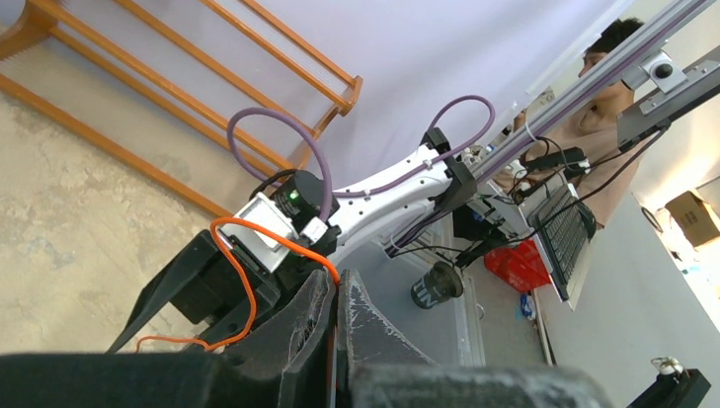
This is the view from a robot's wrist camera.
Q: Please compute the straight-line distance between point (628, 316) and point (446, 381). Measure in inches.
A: Approx. 116.1 inches
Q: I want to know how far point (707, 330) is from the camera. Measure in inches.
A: Approx. 83.8 inches
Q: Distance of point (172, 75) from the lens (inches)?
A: Approx. 30.6 inches
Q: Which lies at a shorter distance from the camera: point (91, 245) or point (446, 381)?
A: Point (446, 381)
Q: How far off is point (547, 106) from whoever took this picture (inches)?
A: Approx. 29.8 inches
